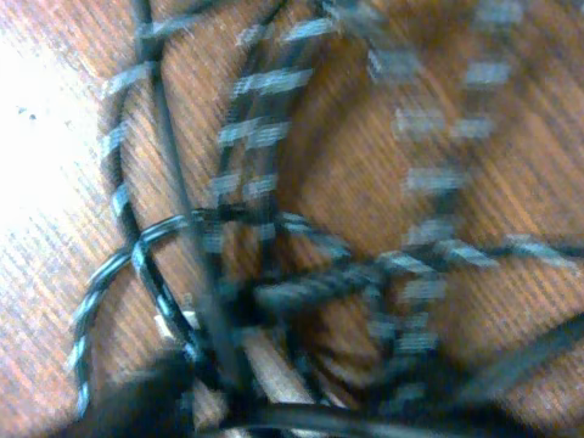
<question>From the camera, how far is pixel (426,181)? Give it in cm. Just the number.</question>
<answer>9.6</answer>
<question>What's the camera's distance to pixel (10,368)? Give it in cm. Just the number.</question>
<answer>10.3</answer>
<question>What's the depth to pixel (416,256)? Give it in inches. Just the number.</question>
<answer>3.8</answer>
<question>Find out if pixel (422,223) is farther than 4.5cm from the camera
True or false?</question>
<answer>True</answer>
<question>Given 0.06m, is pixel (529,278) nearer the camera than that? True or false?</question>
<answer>False</answer>
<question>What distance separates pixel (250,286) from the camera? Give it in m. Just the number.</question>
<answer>0.094</answer>
